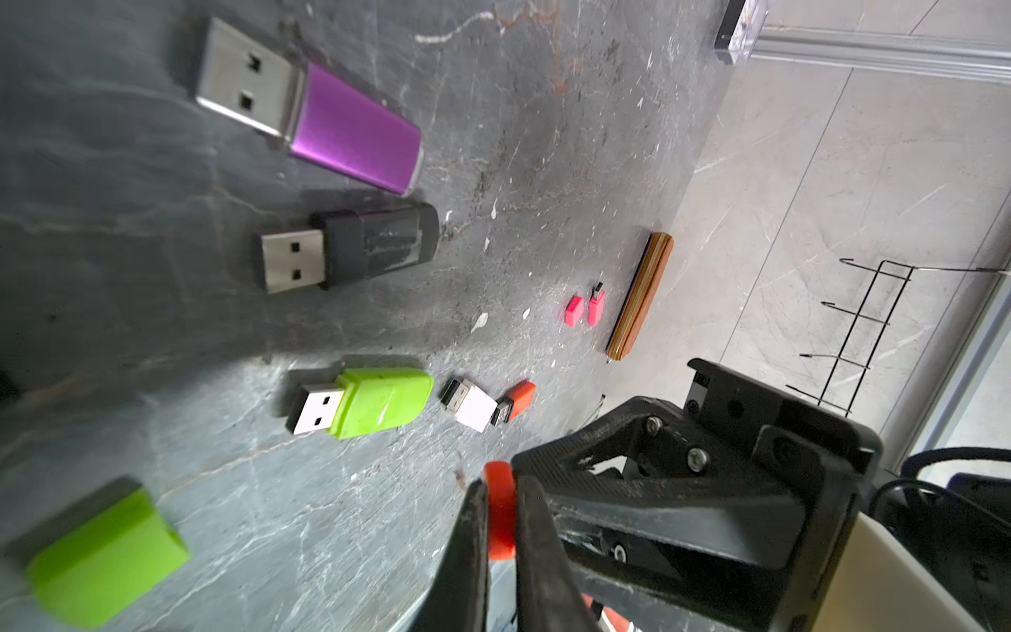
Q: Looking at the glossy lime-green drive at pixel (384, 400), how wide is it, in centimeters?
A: 2.0 cm
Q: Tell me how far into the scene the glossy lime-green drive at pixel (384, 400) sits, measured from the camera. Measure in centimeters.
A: 11.5 cm
